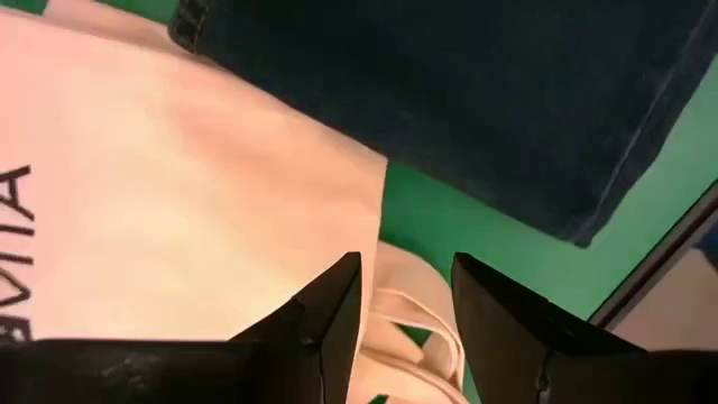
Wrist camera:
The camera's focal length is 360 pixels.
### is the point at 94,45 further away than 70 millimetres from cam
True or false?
true

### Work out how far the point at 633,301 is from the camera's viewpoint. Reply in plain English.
Around 227 millimetres.

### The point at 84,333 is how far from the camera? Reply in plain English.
I'd estimate 191 millimetres.

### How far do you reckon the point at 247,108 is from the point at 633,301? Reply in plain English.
That's roughly 255 millimetres.

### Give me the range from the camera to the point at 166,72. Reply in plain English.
Somewhere near 157 millimetres.

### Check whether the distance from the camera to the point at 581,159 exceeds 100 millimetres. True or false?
true

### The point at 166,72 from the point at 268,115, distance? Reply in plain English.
Around 46 millimetres.

